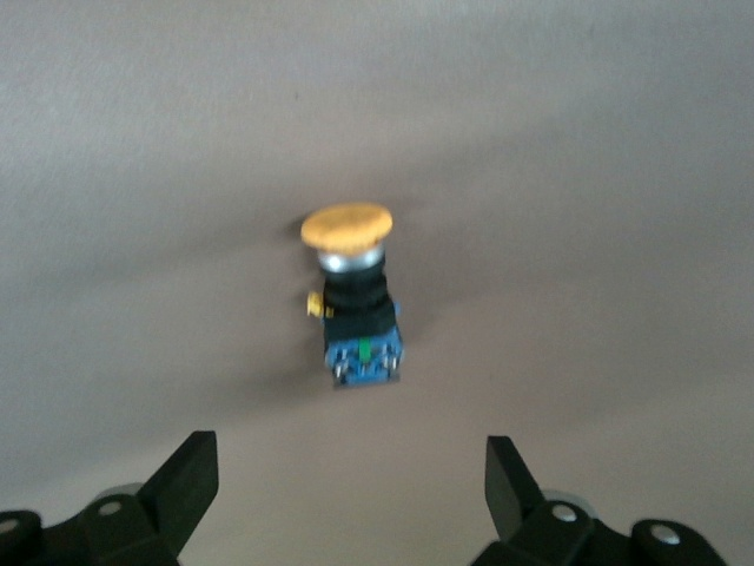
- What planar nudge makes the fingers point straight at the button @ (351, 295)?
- Left by 2 mm; up by 56 mm.
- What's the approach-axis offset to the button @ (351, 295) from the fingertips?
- 38 mm.
